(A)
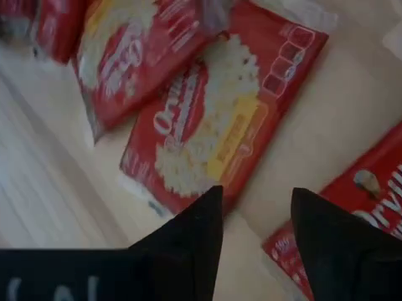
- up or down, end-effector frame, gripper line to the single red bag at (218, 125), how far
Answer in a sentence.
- In gripper coordinates, the vertical delta from the gripper's pointing axis to the single red bag at (218, 125) is 1.0 centimeters up.
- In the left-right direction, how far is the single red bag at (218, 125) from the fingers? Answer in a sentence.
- With respect to the gripper tips, the lateral displacement of the single red bag at (218, 125) is 2.3 centimeters left.
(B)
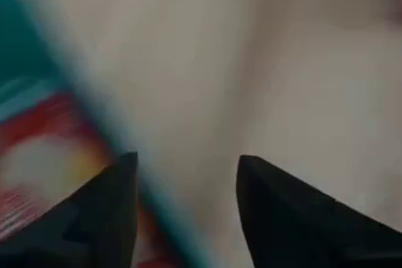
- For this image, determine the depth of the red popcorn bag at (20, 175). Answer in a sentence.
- The red popcorn bag at (20, 175) has a depth from the camera of 27.1 centimeters.
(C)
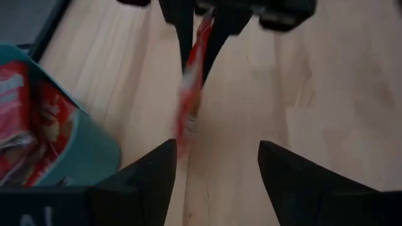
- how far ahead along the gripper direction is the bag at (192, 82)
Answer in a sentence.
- The approach-axis offset between the TCP and the bag at (192, 82) is 6.5 centimeters.
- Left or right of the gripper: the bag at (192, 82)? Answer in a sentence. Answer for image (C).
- With respect to the fingers, the bag at (192, 82) is located on the left.
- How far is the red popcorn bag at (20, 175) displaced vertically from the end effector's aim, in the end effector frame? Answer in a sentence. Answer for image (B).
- Seen from the wrist camera, the red popcorn bag at (20, 175) sits off the gripper axis vertically, at 8.2 centimeters down.
